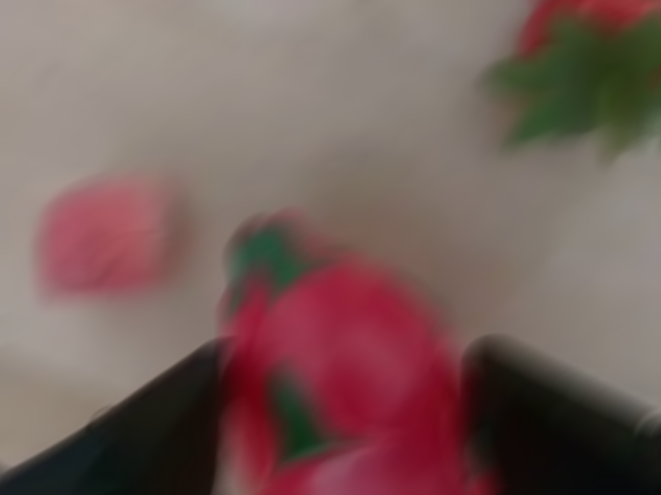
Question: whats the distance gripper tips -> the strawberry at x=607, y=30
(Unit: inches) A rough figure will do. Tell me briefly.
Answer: Estimated at 3 inches.

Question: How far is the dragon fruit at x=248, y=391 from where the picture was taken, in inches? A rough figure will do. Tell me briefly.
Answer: Depth: 4 inches.

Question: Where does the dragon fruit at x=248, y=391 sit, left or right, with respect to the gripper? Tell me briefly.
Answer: Left, judging by the image.

